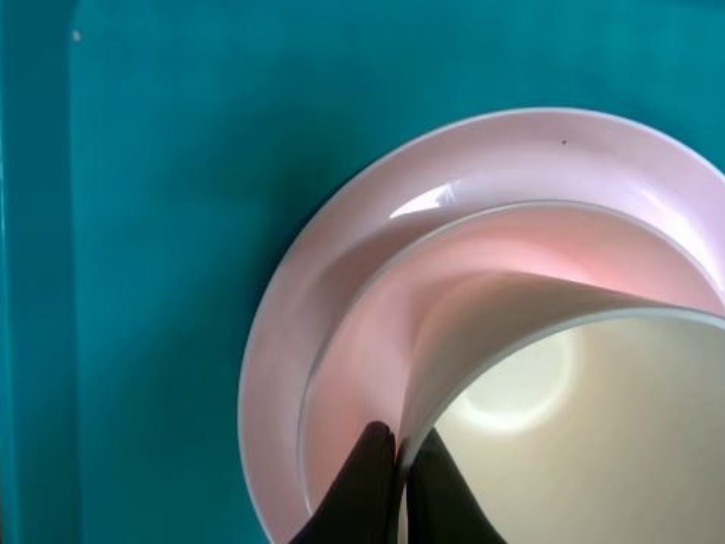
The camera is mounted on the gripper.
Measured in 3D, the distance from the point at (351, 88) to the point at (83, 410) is 14 cm.
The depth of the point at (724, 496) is 10 cm.
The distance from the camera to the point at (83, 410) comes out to 17 cm.
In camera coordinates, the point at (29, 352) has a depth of 16 cm.
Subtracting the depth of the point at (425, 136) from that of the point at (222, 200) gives 2 cm.
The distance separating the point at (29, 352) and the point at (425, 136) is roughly 14 cm.
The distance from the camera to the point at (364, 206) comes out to 15 cm.
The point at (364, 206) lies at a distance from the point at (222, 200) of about 5 cm.
